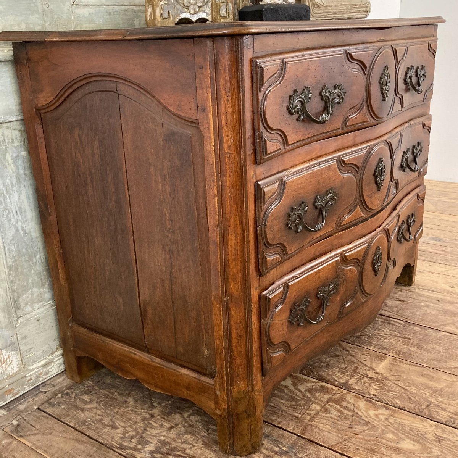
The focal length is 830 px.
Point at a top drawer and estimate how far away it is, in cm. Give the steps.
Pixel: (336, 91)
Opposite edges: (254, 116), (433, 62)
Apparent size = sqrt((433 - 254)^2 + (116 - 62)^2) = 187 px
Real size: about 44.0 cm
Depth = focal length * real size / apparent size = 830 * 44.0 / 187 = 195.3 cm
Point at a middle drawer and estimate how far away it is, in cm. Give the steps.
Pixel: (336, 191)
Opposite edges: (258, 236), (429, 133)
Apparent size = sqrt((429 - 258)^2 + (236 - 133)^2) = 200 px
Real size: about 49.5 cm
Depth = focal length * real size / apparent size = 830 * 49.5 / 200 = 205.4 cm
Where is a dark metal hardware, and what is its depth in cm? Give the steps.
Pixel: (306, 97)
Opposite edges: (287, 109), (344, 96)
Apparent size = sqrt((344 - 287)^2 + (109 - 96)^2) = 58 px
Real size: about 13.5 cm
Depth = focal length * real size / apparent size = 830 * 13.5 / 58 = 193.2 cm
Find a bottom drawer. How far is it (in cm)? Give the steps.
Pixel: (337, 282)
Opposite edges: (262, 344), (423, 213)
Apparent size = sqrt((423 - 262)^2 + (344 - 213)^2) = 208 px
Real size: about 54.0 cm
Depth = focal length * real size / apparent size = 830 * 54.0 / 208 = 215.5 cm
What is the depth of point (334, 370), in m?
2.324
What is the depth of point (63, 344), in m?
2.310
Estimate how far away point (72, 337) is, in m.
2.276
